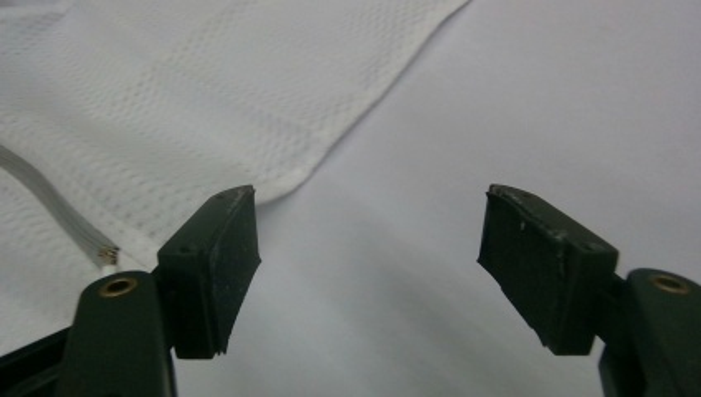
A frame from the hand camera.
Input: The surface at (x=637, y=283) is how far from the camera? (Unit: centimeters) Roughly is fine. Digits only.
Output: 6
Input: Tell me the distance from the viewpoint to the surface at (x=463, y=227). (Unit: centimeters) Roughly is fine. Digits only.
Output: 16
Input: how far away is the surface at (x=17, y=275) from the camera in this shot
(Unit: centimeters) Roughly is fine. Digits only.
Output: 17
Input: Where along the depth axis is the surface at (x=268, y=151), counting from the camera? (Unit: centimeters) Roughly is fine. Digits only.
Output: 19
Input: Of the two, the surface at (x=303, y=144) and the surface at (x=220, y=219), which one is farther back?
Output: surface at (x=303, y=144)
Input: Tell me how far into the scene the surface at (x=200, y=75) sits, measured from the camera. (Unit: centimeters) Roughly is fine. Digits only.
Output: 23
